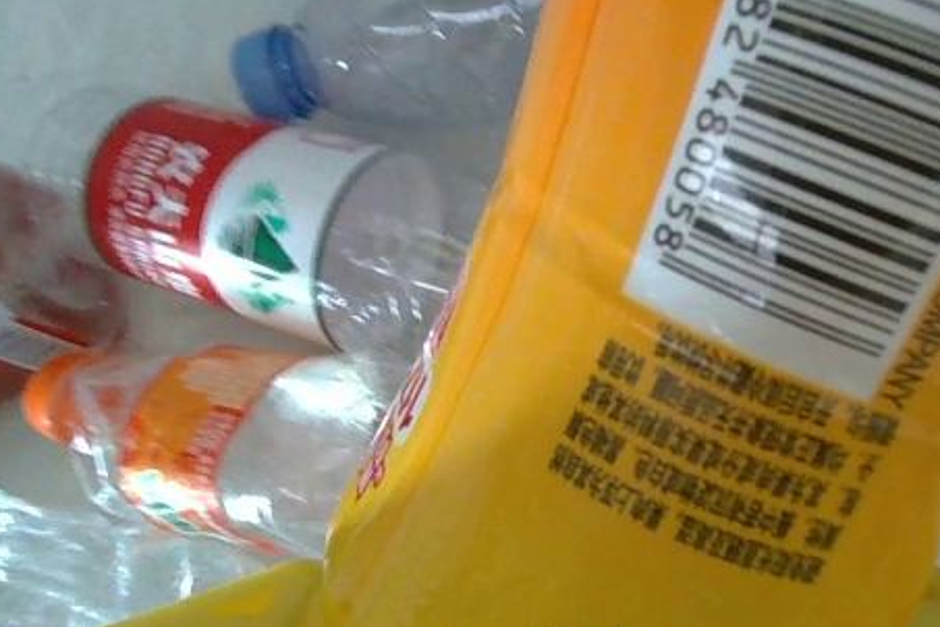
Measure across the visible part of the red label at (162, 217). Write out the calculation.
Actual size ≈ 5.6 cm
Edge pixels: (143, 279), (197, 106)
Apparent size = √((197 − 143)² + (279 − 106)²) = 181 px
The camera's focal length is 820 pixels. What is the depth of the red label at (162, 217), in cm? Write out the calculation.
Depth = focal length × actual size / apparent size = 820 × 5.6 / 181 = 25.4 cm
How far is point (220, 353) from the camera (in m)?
0.23
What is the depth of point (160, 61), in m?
0.34
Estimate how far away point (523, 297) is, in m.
0.06
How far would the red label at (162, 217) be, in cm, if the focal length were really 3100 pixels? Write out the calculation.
Depth = focal length × actual size / apparent size = 3100 × 5.6 / 181 = 95.9 cm
